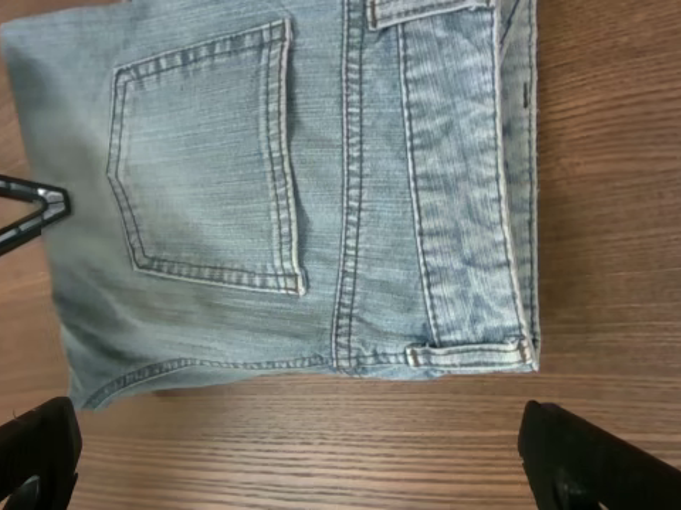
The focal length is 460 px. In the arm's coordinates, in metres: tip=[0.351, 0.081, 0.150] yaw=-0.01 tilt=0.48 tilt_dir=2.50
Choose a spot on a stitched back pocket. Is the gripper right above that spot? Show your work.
Stitched back pocket: pixel (197, 153)
Where the gripper would land: (415, 293)
Offset right in the picture: about -0.120 m
Offset up in the picture: about 0.065 m
Picture right, in the arm's axes = (cos(yaw), sin(yaw)) = (cos(-0.01), sin(-0.01)) = (1.000, -0.010)
Picture up, in the arm's axes = (-sin(yaw), cos(yaw)) = (0.010, 1.000)
Move = offset right * picture right + offset up * picture up = -0.120 * (1.000, -0.010) + 0.065 * (0.010, 1.000) = (-0.119, 0.066) m
Goal = tip + move = (0.351, 0.081) + (-0.119, 0.066) = (0.232, 0.147) m
Distance to move = sqrt((-0.119)^2 + 0.066^2) = 0.136 m
Lined up (within 0.02 m)? 0.136 >= 0.02, so no
